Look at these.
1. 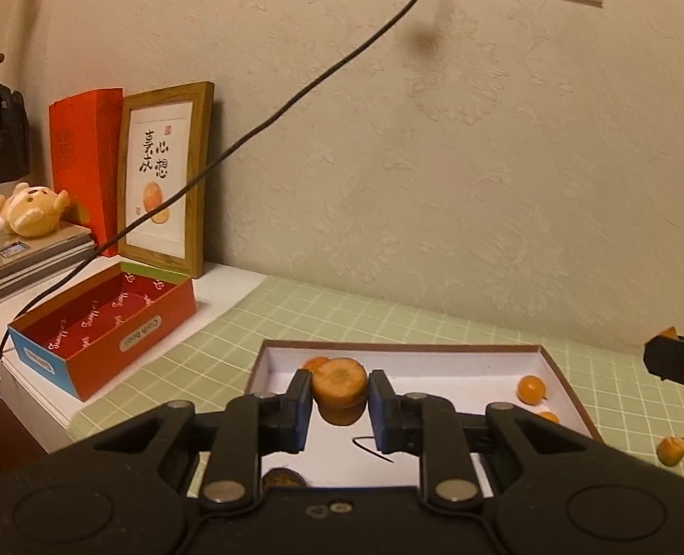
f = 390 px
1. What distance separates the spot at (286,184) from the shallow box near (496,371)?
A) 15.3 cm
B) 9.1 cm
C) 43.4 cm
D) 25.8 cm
C
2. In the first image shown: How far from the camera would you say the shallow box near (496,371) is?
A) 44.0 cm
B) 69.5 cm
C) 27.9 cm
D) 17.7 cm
A
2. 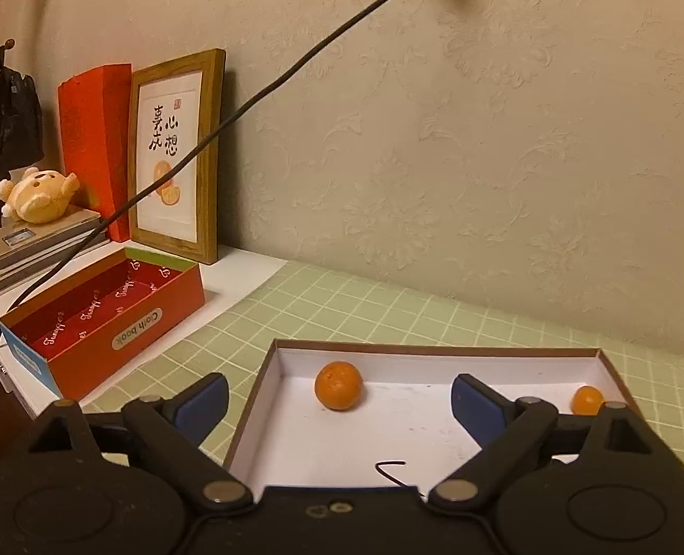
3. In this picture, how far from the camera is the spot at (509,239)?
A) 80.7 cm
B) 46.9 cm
B
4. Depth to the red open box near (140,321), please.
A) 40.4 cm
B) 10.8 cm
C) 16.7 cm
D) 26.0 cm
A
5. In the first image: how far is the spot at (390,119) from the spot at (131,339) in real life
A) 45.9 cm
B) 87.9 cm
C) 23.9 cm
A
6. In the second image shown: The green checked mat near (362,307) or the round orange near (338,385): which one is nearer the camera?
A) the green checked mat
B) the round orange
B
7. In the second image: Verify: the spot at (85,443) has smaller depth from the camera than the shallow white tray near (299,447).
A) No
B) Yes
B
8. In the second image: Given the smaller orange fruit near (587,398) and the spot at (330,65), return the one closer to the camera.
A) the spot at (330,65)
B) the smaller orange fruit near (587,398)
B
